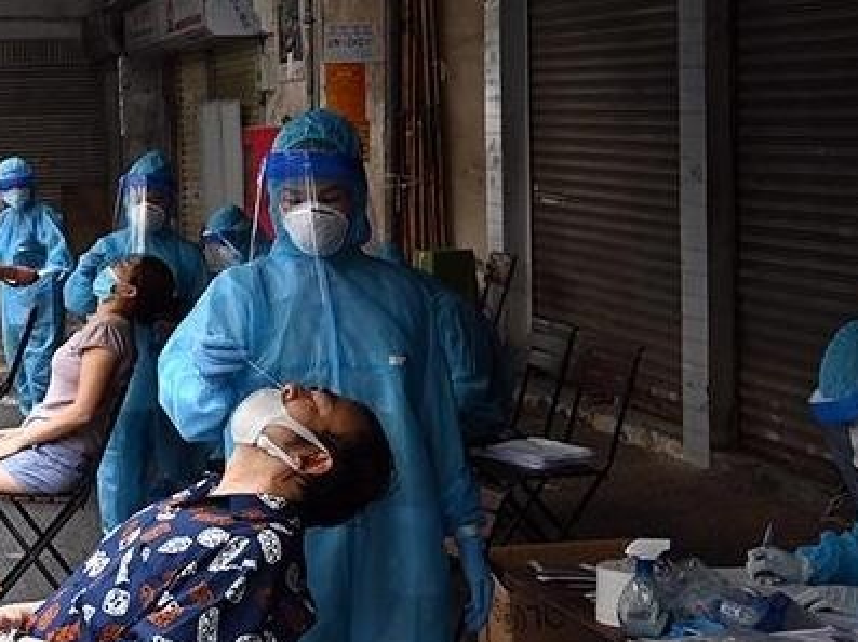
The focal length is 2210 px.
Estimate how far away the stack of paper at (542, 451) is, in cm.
702.3
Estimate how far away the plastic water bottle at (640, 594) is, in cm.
424.6
